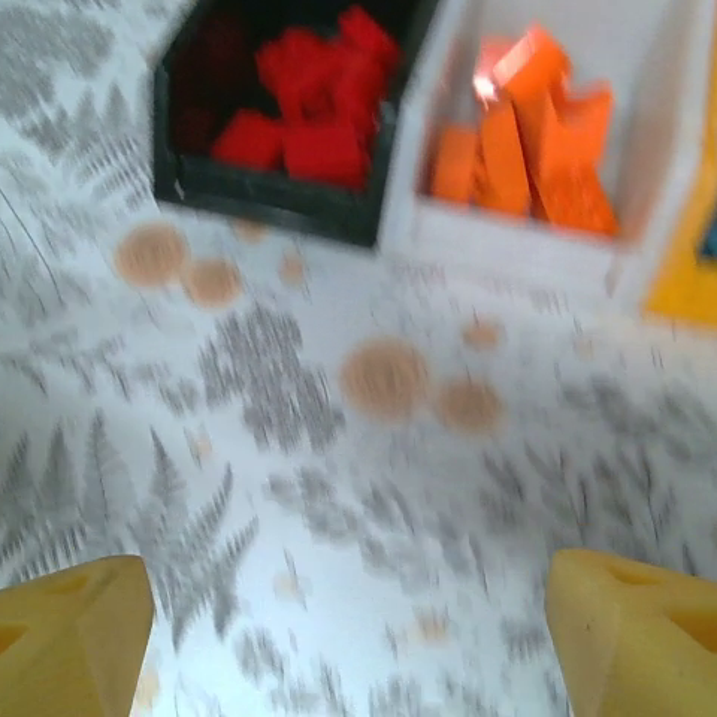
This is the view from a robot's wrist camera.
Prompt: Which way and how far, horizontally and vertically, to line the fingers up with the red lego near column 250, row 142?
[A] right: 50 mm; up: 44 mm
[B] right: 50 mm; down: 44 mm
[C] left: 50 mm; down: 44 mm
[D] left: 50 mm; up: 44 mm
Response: D

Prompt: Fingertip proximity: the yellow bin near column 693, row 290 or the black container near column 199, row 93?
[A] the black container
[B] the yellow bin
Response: B

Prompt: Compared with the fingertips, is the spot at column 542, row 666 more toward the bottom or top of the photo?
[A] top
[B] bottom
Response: B

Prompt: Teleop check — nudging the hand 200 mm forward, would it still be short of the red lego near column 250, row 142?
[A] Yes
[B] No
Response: A

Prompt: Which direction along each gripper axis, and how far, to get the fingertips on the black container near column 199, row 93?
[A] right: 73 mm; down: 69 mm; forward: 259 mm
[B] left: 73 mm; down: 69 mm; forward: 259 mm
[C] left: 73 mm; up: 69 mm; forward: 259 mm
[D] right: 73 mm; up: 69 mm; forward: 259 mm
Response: C

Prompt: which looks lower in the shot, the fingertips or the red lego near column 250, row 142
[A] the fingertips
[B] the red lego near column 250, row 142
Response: A

